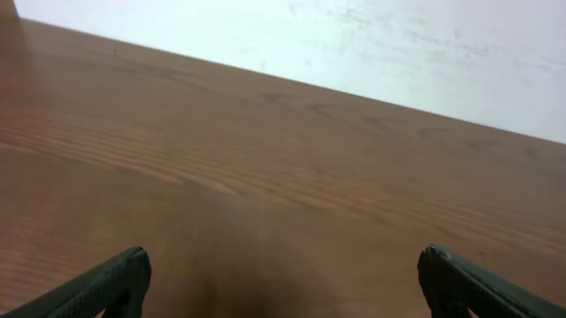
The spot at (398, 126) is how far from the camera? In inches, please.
approx. 21.0 inches
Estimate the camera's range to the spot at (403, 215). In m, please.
approx. 0.351 metres
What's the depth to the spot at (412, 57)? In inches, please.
approx. 22.1 inches
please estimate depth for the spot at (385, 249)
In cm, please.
approx. 30.3 centimetres
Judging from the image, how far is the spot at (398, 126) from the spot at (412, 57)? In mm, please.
approx. 146 millimetres
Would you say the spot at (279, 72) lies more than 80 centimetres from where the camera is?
no
